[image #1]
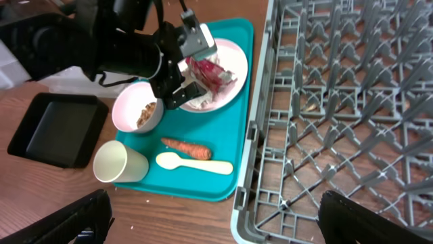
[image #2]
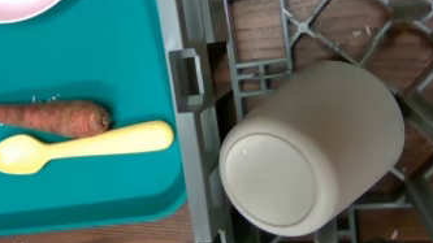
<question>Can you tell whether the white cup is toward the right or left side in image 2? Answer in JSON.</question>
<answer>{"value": "right"}</answer>
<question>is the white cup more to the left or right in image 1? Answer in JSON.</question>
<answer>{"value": "left"}</answer>
